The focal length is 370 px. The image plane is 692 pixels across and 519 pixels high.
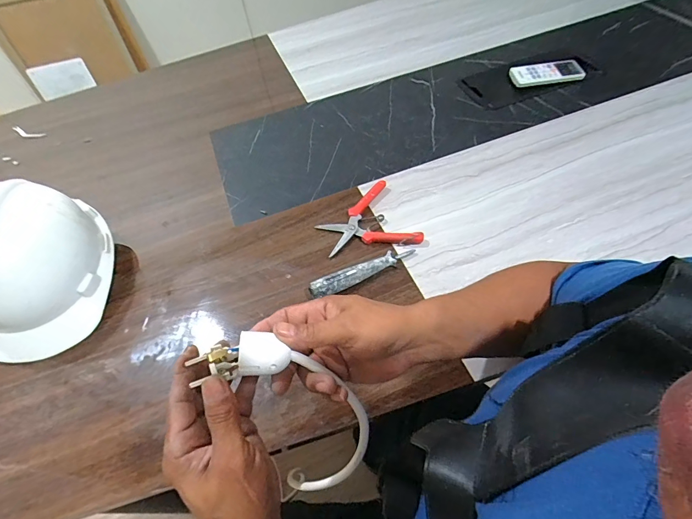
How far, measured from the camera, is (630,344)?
0.673 ft

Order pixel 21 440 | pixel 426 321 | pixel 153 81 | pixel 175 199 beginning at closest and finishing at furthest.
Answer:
1. pixel 426 321
2. pixel 21 440
3. pixel 175 199
4. pixel 153 81

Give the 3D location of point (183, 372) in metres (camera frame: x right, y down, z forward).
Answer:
(-0.129, 0.090, 0.291)

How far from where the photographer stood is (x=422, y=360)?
0.343 meters

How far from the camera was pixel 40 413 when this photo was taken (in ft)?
1.564

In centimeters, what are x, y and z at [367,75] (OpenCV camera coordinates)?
(5.2, -44.5, 88.4)

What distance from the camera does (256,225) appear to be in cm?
63.5

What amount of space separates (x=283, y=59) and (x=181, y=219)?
57.7 centimetres

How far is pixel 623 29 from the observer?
84.9 centimetres

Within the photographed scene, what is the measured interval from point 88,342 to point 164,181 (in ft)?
1.101

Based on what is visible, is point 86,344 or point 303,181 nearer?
point 86,344

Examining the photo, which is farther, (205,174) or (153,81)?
(153,81)

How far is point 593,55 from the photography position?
32.22 inches

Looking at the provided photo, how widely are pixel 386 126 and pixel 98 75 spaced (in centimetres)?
227.7

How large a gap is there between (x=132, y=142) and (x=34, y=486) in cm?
67.4

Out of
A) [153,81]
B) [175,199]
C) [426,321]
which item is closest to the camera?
[426,321]

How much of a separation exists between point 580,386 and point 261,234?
50.5 centimetres

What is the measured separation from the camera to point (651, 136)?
2.175ft

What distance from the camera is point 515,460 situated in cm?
23.9

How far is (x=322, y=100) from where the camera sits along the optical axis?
0.850 m

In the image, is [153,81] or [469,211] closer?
[469,211]

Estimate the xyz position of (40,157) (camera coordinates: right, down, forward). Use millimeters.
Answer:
(-673, -225, 806)

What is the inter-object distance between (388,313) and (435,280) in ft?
0.800
